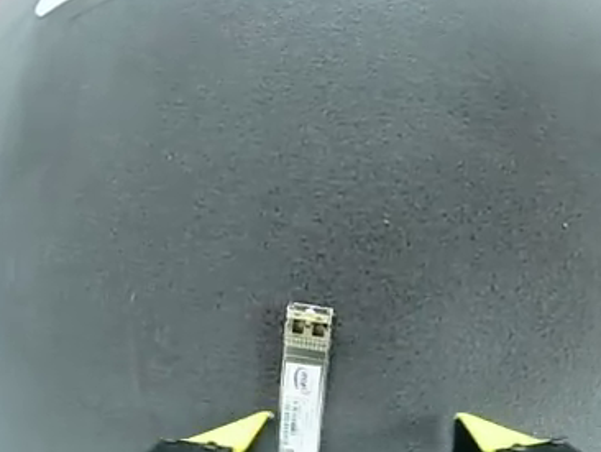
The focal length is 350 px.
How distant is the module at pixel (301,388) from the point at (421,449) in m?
Looks like 0.049 m.
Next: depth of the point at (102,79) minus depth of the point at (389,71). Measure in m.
0.026 m farther.
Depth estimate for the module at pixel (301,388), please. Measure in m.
Its depth is about 0.097 m.
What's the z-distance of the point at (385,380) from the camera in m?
The point at (385,380) sits about 0.101 m away.
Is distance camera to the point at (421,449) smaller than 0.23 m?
Yes.
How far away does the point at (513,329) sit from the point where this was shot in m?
Somewhere near 0.096 m.
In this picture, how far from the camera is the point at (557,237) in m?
About 0.098 m from the camera.
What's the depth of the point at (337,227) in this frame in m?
About 0.112 m from the camera.
